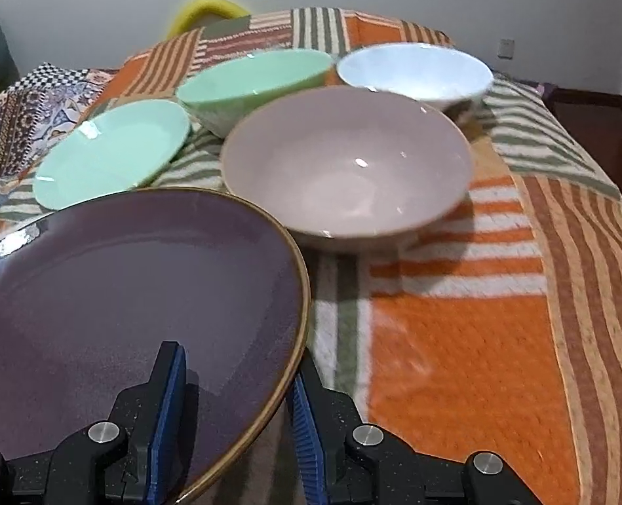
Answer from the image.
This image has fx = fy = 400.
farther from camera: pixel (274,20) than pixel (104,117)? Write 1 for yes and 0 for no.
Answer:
1
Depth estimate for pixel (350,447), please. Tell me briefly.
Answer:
Depth: 7.6 centimeters.
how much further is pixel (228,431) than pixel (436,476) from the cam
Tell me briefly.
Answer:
Close to 2.3 centimeters.
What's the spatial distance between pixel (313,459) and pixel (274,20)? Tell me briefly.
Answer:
Somewhere around 84.2 centimeters.
